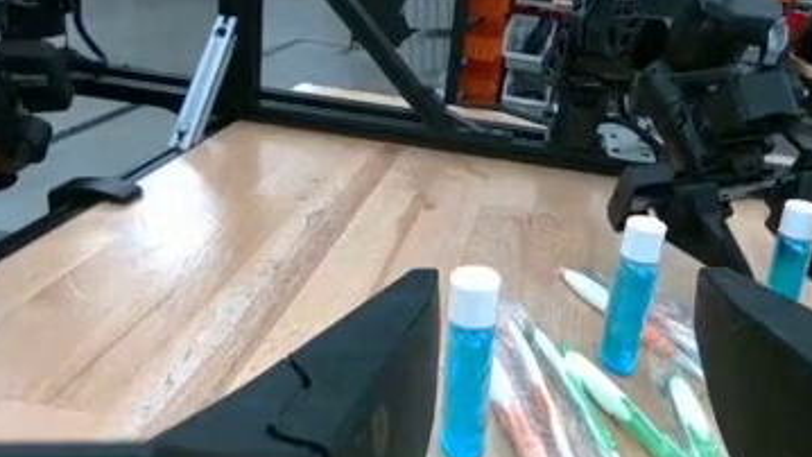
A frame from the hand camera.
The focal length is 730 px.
Asked which side of the white lid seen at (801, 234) the white cap seen at (476, 279) is on, which answer would be a lie, right or left?
A) left B) right
=> B) right
Suppose the white lid got nudged directly toward the white cap seen at (476, 279). Would it move to the right or left in the image?
A) right B) left
=> B) left
